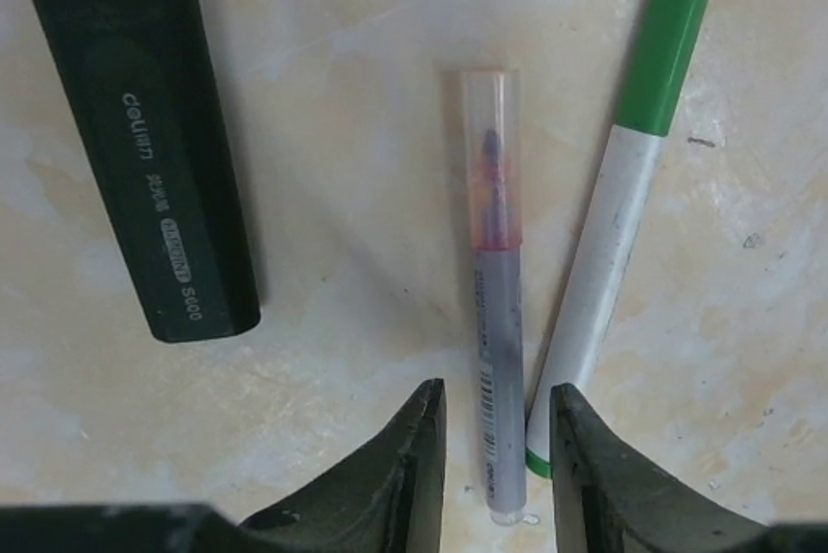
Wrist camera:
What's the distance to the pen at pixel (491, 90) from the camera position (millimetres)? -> 138 mm or so.
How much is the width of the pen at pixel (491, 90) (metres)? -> It's about 0.010 m across.
